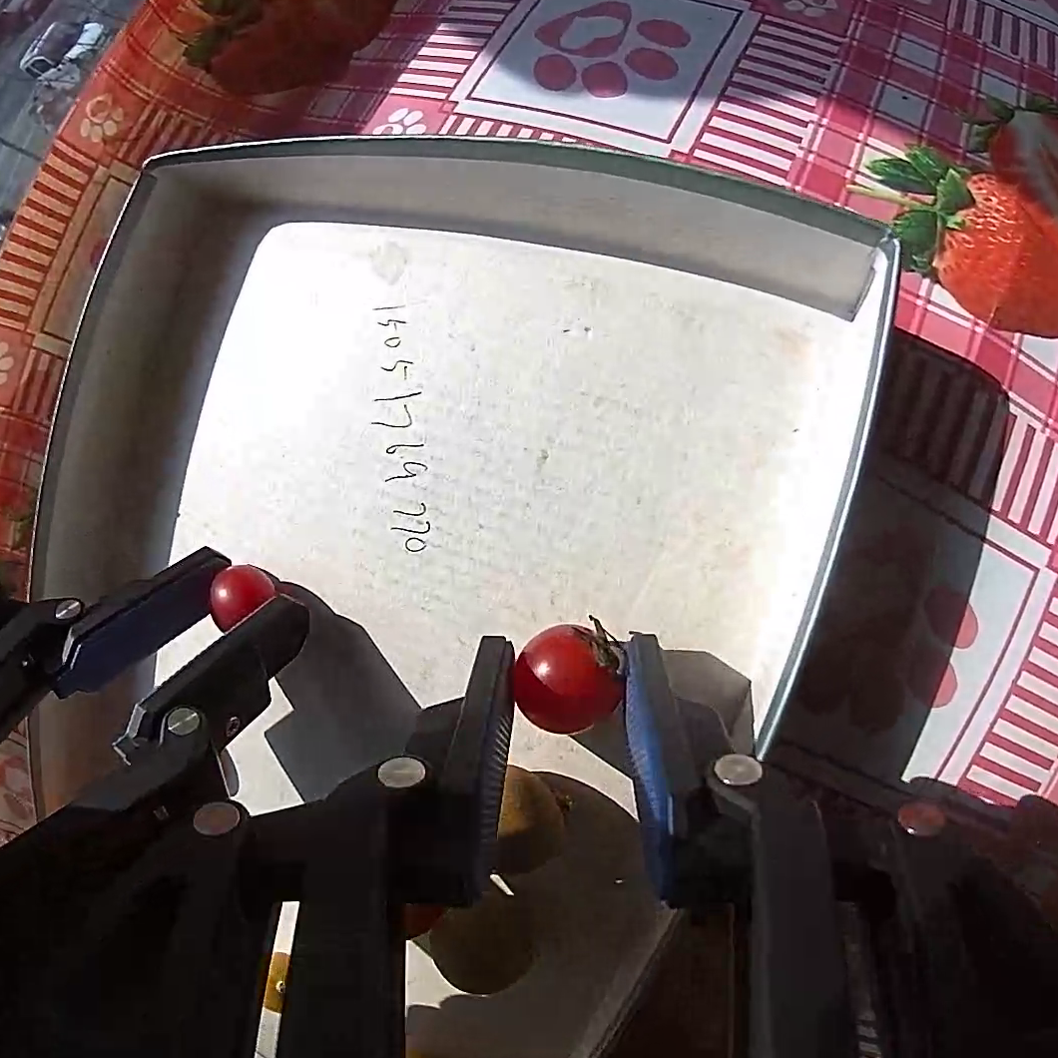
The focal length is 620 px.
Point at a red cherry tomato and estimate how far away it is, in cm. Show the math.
Pixel: (569, 668)
Endpoints: (562, 624), (573, 732)
Span in the image = √((573 − 562)² + (732 − 624)²) = 109 px
Real span ≈ 2.2 cm
Distance = focal length × real span / span in the image = 620 × 2.2 / 109 = 12.5 cm
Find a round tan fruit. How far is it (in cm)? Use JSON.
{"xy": [530, 834], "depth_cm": 11.3}
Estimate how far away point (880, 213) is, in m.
0.12
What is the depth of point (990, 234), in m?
0.12
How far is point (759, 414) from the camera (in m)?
0.13
